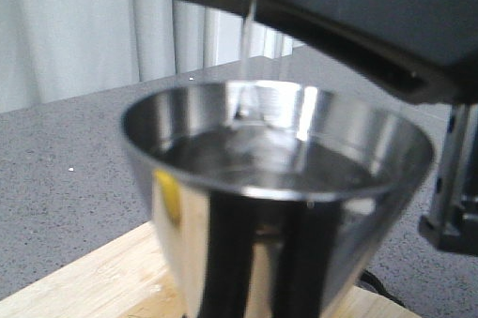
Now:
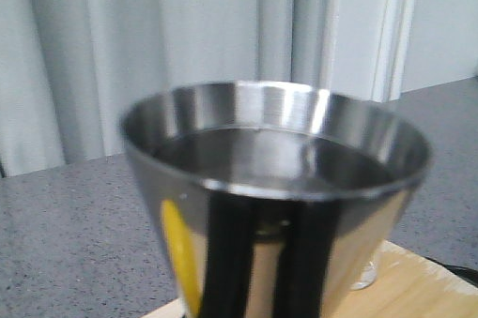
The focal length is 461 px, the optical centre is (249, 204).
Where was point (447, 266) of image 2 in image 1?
hidden
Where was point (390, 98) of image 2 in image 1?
[282, 53]
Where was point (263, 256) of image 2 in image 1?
moved
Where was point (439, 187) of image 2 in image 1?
hidden
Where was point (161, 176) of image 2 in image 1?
moved
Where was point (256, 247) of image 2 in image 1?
moved
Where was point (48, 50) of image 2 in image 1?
out of view
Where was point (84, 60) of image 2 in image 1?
out of view
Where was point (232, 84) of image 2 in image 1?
moved
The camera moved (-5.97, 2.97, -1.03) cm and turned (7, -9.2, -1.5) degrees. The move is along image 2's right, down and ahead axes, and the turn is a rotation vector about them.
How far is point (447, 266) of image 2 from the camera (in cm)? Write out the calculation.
In image 1: hidden, so can't triangulate
Depth ≈ 36.8 cm
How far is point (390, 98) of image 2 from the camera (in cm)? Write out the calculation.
In image 1: (282, 53)
Lens distortion: small
Corrected for the turn = (282, 53) rotated by (-7, 9.2, 1.5) degrees = (359, 112)
Parallax in x = 359 - 390 = -31 px
Pixels from centre = 359 - 249 = 110 px
Depth = (focal length · move right - pixels from centre · move ahead) / parallax = (461 · (-5.97) - 110 · (-1.03)) / (-31) = (-2752.17 - (-113.3)) / (-31) = -2638.87 / (-31) = 85.1 cm
